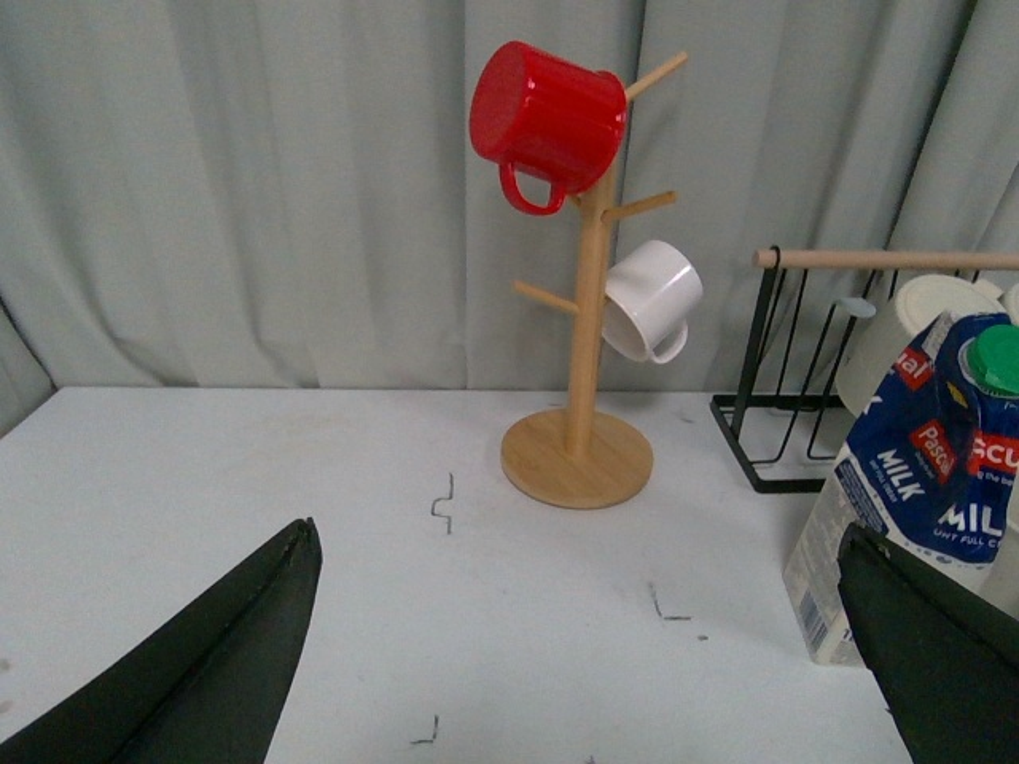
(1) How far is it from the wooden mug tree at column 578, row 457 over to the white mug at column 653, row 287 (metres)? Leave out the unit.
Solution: 0.147
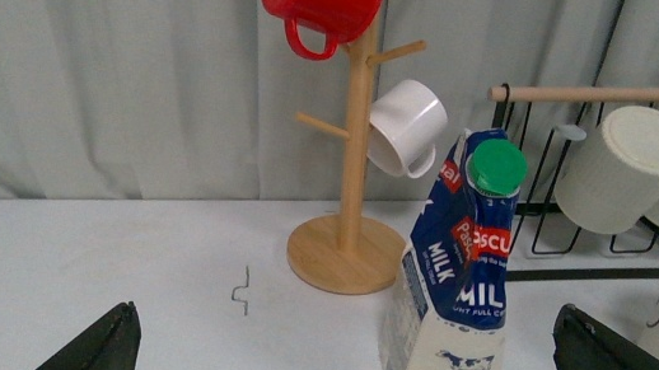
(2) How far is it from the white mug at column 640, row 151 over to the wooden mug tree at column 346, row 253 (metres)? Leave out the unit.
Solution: 0.265
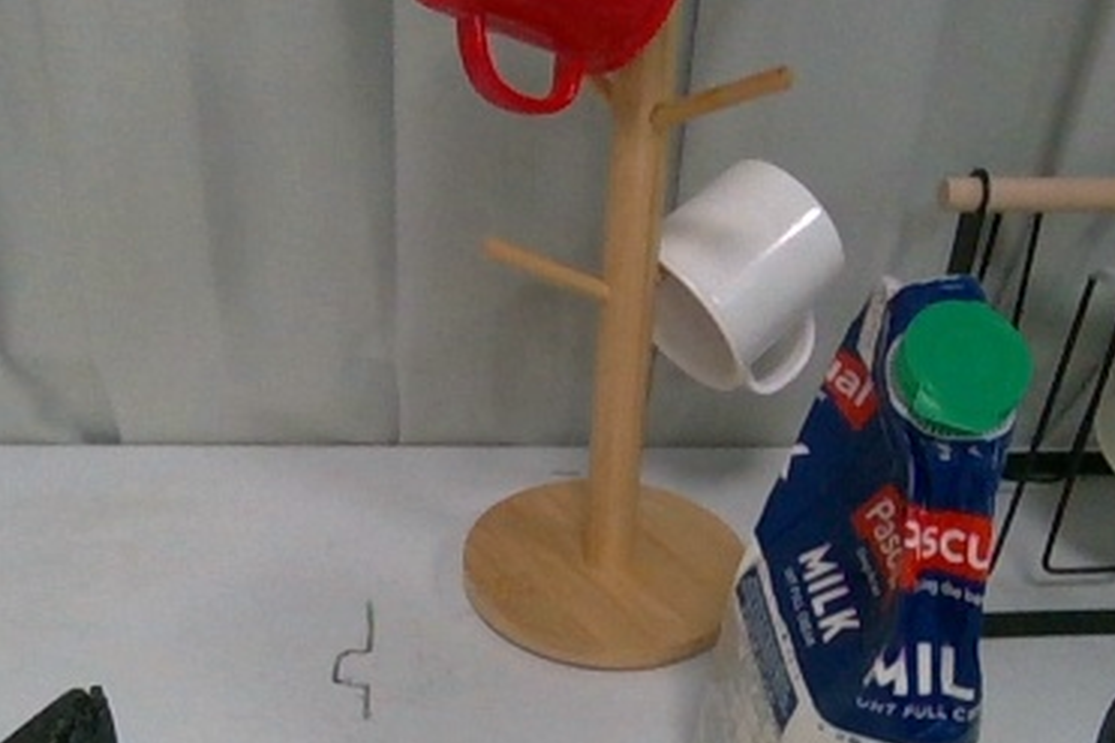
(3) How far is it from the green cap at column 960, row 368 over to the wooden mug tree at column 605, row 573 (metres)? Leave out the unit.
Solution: 0.257
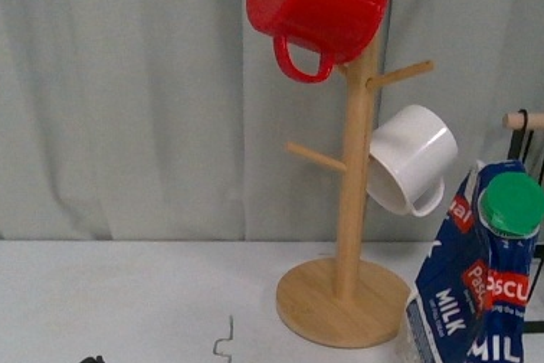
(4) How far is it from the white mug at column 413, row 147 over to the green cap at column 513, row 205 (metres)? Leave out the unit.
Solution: 0.190
